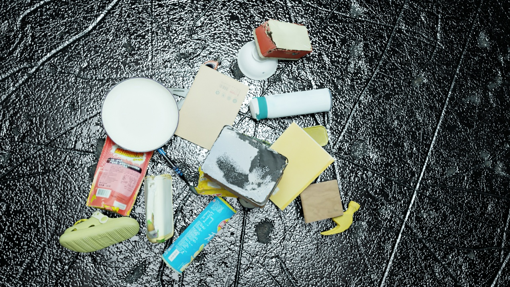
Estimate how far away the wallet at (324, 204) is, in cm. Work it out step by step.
Edges: (302, 205), (340, 197)
Real span ~ 10.7 cm
Apparent span = sqrt((340 - 302)**2 + (205 - 197)**2) = 39 px
Focal length ~ 370 px
Distance from the camera = focal length * real span / apparent span = 370 * 10.7 / 39 = 101.5 cm
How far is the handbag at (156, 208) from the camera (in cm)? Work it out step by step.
Edges: (157, 174), (160, 242)
Real span ~ 16.4 cm
Apparent span = sqrt((160 - 157)**2 + (242 - 174)**2) = 68 px
Distance from the camera = focal length * real span / apparent span = 370 * 16.4 / 68 = 89.2 cm
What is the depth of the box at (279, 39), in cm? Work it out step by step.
Edges: (254, 38), (310, 41)
Real span ~ 15.1 cm
Apparent span = sqrt((310 - 254)**2 + (41 - 38)**2) = 56 px
Distance from the camera = focal length * real span / apparent span = 370 * 15.1 / 56 = 99.8 cm
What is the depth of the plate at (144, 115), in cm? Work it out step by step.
Edges: (100, 114), (179, 115)
Real span ~ 20.2 cm
Apparent span = sqrt((179 - 100)**2 + (115 - 114)**2) = 79 px
Distance from the camera = focal length * real span / apparent span = 370 * 20.2 / 79 = 94.6 cm
